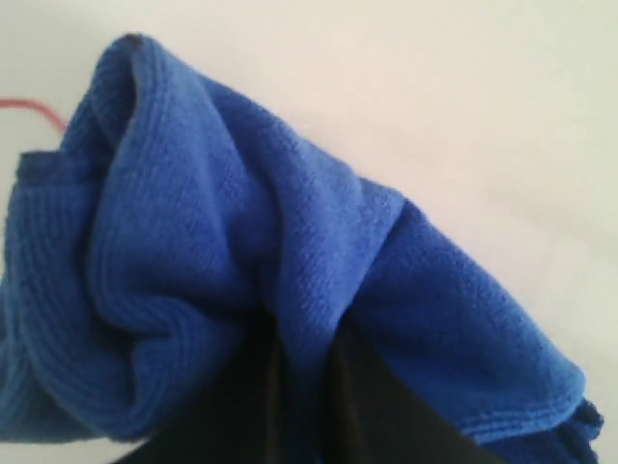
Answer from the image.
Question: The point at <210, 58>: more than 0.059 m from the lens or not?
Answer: Yes.

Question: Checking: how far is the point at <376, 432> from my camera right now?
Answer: The point at <376, 432> sits about 6.7 cm away.

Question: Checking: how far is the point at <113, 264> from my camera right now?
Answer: Estimated at 9.7 cm.

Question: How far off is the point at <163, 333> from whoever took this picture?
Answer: I'd say 9.9 cm.

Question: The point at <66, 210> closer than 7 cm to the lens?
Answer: No.

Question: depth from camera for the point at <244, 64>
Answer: It's 12.7 cm away.

